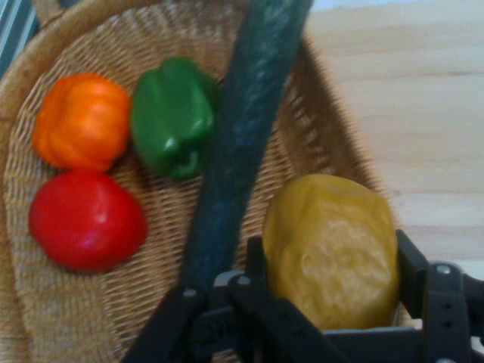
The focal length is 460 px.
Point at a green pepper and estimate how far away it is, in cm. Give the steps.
Location: (172, 115)
Edge pixels: (161, 175), (183, 58)
Apparent span = √((183 - 161)² + (175 - 58)²) = 119 px
Real span ≈ 8.7 cm
Depth = focal length · real span / apparent span = 460 · 8.7 / 119 = 33.6 cm
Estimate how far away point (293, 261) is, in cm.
15.1
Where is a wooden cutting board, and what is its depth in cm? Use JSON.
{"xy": [401, 97], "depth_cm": 35.4}
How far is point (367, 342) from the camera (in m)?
0.11
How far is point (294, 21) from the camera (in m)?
0.26
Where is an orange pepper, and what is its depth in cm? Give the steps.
Location: (82, 122)
Edge pixels: (79, 168), (84, 73)
Apparent span = √((84 - 79)² + (168 - 73)²) = 95 px
Real span ≈ 7.3 cm
Depth = focal length · real span / apparent span = 460 · 7.3 / 95 = 35.3 cm
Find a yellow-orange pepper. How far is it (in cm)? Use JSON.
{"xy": [332, 249], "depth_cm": 15.2}
